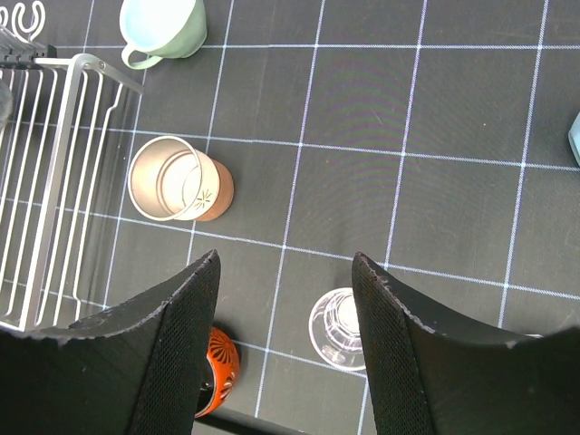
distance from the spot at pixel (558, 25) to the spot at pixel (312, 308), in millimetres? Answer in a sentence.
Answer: The spot at pixel (558, 25) and the spot at pixel (312, 308) are 345 mm apart.
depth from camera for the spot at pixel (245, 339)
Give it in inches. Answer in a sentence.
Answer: The spot at pixel (245, 339) is at a depth of 14.8 in.
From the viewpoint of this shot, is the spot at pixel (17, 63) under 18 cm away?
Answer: no
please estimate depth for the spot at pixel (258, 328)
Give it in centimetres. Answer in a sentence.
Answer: The distance between the lens and the spot at pixel (258, 328) is 37.2 cm.
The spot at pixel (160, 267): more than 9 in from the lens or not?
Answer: yes
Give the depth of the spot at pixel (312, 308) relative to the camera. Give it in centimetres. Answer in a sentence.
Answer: The depth of the spot at pixel (312, 308) is 35.8 cm.
